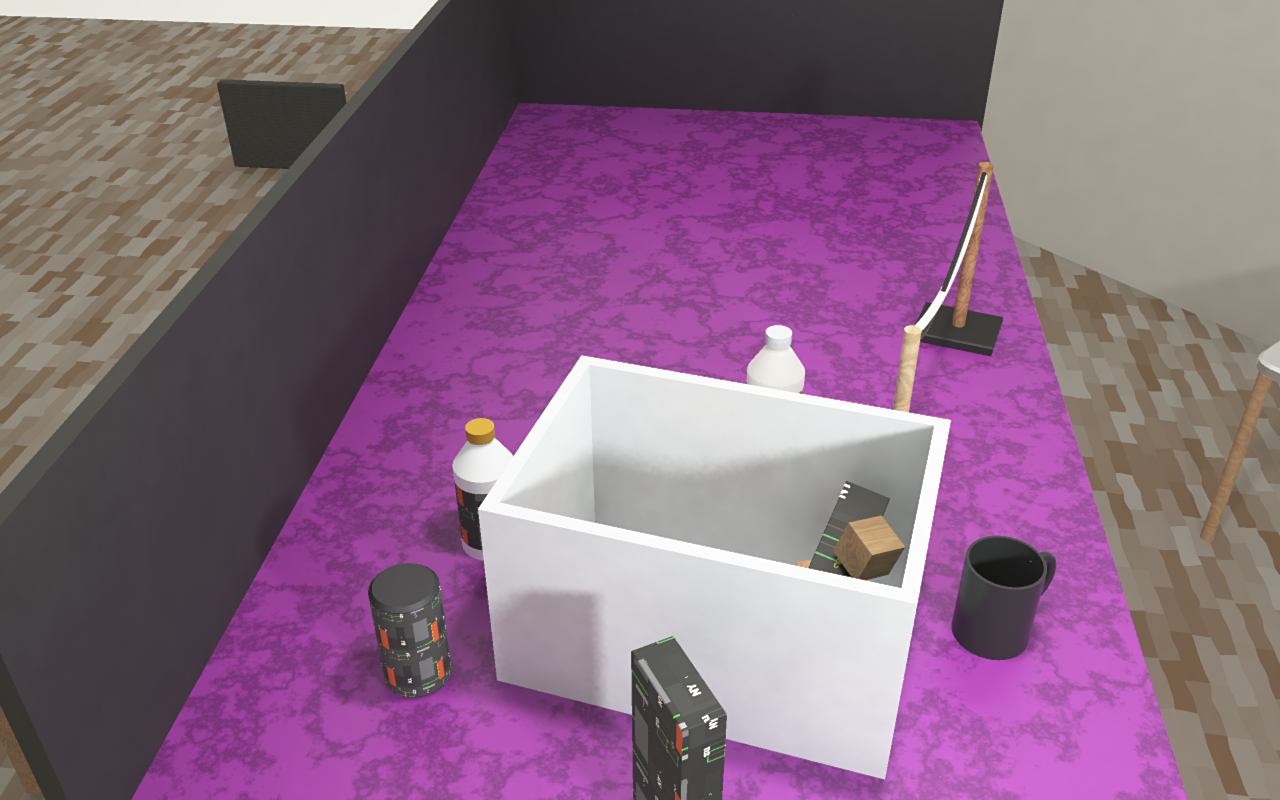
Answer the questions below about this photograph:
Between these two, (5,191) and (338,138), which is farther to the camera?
(5,191)

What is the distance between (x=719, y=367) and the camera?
1.605m

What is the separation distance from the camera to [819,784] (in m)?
1.049

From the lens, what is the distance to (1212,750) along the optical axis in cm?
208.5

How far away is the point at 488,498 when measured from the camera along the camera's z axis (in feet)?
3.399

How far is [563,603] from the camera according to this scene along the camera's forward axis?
1.058 metres

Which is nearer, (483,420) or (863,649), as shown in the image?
(863,649)

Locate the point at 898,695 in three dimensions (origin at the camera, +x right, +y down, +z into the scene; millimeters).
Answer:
(219, 250, 989)

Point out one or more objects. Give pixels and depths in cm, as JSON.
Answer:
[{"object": "box", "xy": [674, 727], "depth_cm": 87.9}, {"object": "can", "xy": [410, 629], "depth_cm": 107.6}]

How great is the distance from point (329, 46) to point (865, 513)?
4.764 meters

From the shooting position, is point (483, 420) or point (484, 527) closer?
point (484, 527)

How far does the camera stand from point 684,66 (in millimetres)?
2338

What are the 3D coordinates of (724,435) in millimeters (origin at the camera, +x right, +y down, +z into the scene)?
(87, 37, 1208)

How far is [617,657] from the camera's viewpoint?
1075 millimetres

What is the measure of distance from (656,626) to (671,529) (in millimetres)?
276

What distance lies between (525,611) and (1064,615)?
56.6 cm

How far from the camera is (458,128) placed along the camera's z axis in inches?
77.62

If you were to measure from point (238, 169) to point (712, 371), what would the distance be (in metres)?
3.099
